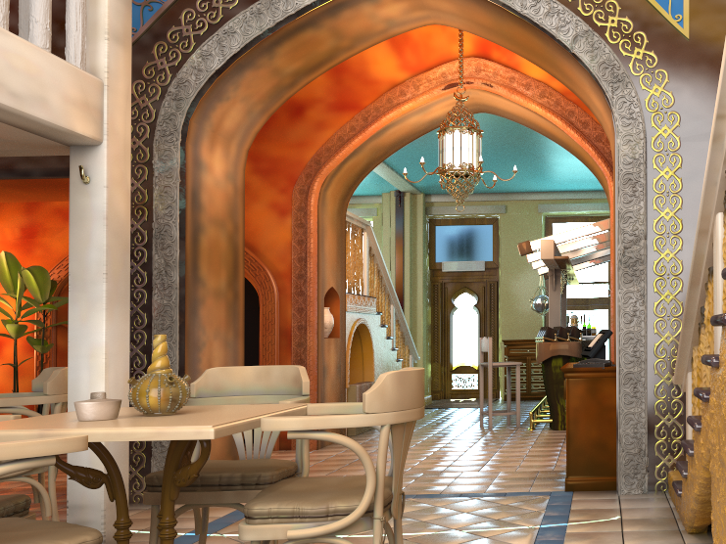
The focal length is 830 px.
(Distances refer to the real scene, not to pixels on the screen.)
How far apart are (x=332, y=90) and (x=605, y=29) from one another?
4605mm

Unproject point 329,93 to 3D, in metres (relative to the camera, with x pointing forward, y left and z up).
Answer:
(10.83, 0.39, 2.17)

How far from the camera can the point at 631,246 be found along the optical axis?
655 cm

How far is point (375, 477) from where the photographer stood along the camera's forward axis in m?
3.38

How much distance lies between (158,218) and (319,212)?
3.46 m

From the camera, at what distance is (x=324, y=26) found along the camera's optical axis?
787cm

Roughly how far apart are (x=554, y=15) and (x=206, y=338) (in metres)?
4.05

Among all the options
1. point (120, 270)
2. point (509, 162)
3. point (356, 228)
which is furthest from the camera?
point (509, 162)

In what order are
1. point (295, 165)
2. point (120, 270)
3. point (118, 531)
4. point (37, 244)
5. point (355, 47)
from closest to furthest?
1. point (118, 531)
2. point (120, 270)
3. point (355, 47)
4. point (295, 165)
5. point (37, 244)

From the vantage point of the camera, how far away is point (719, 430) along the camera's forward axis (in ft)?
11.5

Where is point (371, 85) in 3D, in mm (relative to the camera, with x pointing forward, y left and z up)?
(10692, -103, 2266)

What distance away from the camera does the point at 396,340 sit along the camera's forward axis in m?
14.9

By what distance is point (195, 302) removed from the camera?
7780mm

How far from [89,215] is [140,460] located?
9.39 feet

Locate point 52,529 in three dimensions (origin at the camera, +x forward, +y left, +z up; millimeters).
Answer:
(3214, 1008, -891)

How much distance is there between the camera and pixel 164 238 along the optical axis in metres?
7.60

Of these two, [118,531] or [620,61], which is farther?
[620,61]

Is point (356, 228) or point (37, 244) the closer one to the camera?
point (37, 244)

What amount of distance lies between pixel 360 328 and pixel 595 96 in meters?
6.34

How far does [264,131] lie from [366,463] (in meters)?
8.13

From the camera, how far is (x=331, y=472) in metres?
8.65

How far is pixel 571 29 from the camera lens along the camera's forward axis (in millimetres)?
6810
